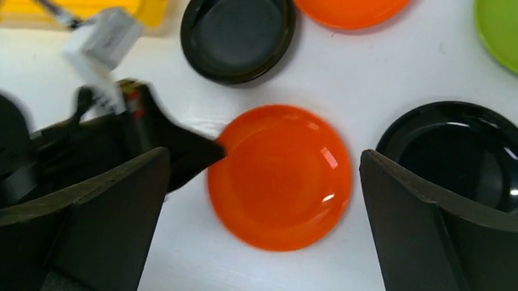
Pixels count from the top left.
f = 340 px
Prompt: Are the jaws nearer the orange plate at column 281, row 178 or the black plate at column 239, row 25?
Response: the orange plate

